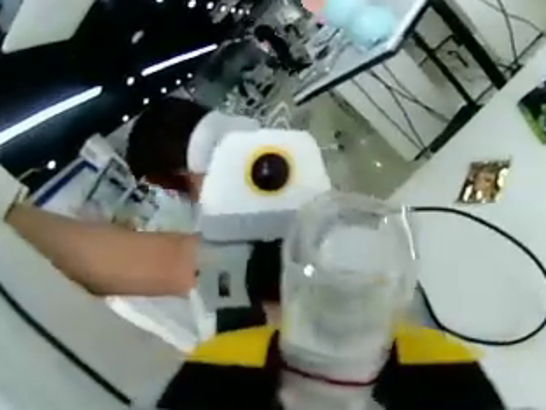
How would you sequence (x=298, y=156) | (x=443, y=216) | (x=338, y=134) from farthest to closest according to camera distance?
1. (x=338, y=134)
2. (x=443, y=216)
3. (x=298, y=156)

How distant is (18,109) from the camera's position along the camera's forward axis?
3.29 m

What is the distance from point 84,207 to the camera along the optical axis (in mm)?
4872

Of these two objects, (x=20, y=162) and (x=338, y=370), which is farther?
(x=20, y=162)

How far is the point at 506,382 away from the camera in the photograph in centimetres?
20.7

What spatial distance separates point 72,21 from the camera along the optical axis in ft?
8.07

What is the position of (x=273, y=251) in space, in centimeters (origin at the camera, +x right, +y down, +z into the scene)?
(0.0, 2.7, 21.5)

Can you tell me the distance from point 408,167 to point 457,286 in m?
1.88

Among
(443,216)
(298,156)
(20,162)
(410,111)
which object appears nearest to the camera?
(298,156)

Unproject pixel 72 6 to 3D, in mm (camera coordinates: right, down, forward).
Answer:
(-1653, -1475, 2271)

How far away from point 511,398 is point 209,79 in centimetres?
579.5

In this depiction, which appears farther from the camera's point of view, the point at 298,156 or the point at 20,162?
the point at 20,162

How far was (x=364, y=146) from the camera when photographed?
110.43 inches

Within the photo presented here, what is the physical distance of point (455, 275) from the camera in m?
0.32

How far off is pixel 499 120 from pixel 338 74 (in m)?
0.25

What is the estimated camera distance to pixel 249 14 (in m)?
4.97

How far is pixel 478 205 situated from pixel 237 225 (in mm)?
279

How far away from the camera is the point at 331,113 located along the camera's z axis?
3.56 m

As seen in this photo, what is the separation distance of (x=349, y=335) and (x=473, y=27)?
2072mm

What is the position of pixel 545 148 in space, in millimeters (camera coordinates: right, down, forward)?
(283, -54, 304)

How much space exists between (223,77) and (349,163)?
3.38 metres

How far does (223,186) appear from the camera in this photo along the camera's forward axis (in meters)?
0.20

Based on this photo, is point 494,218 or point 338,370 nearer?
point 338,370
